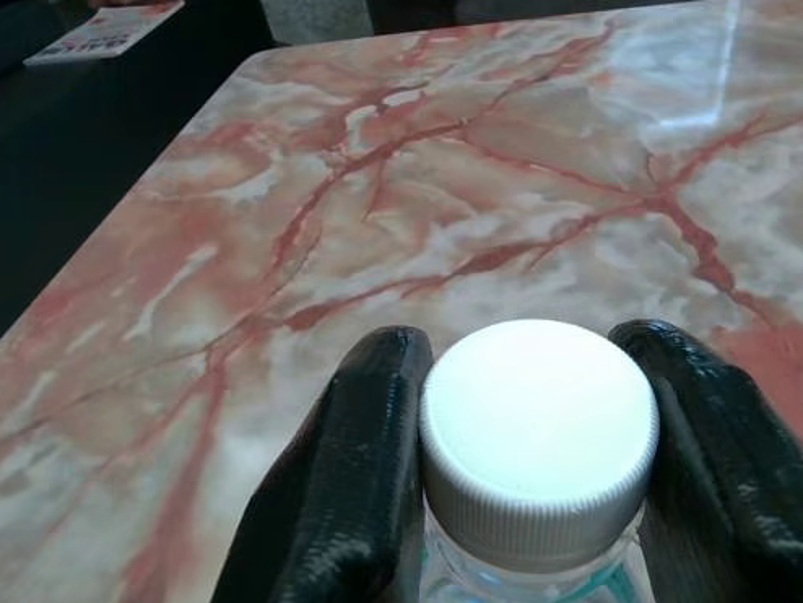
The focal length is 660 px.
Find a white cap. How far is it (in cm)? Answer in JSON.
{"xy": [538, 413], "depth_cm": 8.0}
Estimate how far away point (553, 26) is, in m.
0.553
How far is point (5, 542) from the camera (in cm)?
24.3
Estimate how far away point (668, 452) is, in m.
0.075
